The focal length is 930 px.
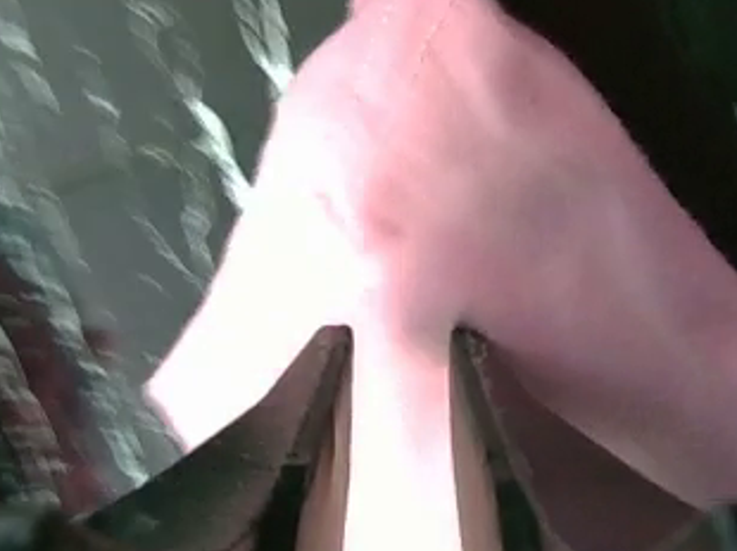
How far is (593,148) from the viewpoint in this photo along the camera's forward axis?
108mm

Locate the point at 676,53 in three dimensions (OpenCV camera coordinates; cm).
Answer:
(3.5, -2.5, 10.2)

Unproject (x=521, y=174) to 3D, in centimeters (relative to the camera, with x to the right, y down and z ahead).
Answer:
(1.9, -1.3, 11.5)

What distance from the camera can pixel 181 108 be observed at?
0.199 metres

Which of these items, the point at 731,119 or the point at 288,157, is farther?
the point at 288,157

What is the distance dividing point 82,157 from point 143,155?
4.0 cm

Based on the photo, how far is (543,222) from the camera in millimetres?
115

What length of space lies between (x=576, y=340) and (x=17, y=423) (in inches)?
15.68

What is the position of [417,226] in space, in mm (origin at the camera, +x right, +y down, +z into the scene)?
(7, -7, 129)

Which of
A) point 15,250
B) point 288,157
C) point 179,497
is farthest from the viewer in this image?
point 15,250

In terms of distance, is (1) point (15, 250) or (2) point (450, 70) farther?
(1) point (15, 250)

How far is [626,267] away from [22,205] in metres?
0.253

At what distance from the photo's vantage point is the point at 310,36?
0.154 metres

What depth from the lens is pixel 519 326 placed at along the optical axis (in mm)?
122

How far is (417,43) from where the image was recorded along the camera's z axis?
0.121 m

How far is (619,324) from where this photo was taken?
112mm

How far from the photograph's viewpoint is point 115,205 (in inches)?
9.86

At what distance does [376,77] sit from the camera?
5.05 inches

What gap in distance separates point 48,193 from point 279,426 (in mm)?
210

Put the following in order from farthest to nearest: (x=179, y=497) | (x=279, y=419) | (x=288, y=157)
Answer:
(x=288, y=157) → (x=279, y=419) → (x=179, y=497)

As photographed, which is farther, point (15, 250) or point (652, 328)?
point (15, 250)

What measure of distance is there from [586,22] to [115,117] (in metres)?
0.147

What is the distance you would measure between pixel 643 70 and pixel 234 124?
0.098 meters
